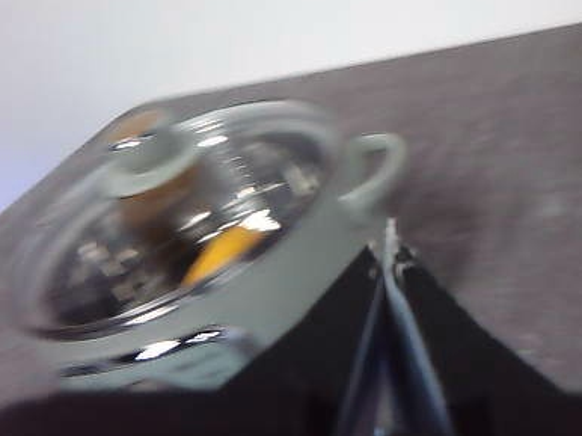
Operator: Lateral offset direction of the lid at pixel (184, 199) relative to the TCP: left or right?
Robot: left
Operator: Along the approach direction, how far is the lid at pixel (184, 199) past the fingertips, in m? Digits only.
Robot: 0.371
